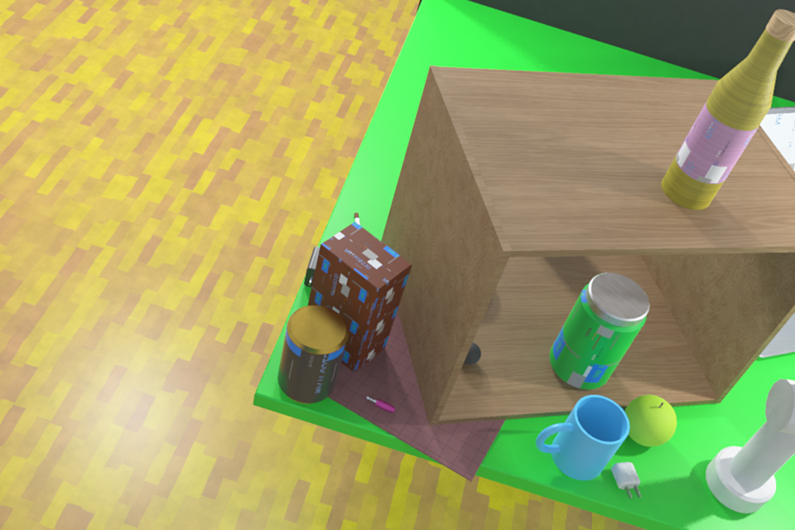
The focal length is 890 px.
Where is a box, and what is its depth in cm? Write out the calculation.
Position in the image: (360, 289)
Edges: (312, 283), (396, 310)
Size in pixels = sqrt((396 - 312)**2 + (310 - 283)**2) = 88 px
Actual size ~ 11.1 cm
Distance from the camera = focal length * actual size / size in pixels = 890 * 11.1 / 88 = 112.3 cm
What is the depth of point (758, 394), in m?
1.283
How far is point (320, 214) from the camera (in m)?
2.684
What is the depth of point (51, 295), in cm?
227.6
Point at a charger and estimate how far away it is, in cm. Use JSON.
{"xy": [626, 478], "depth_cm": 111.5}
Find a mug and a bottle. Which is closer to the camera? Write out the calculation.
Mug: pixel (580, 446), depth ~ 107.8 cm
Bottle: pixel (729, 119), depth ~ 92.3 cm
Comparison: 92.3 < 107.8
Closer to the camera: bottle
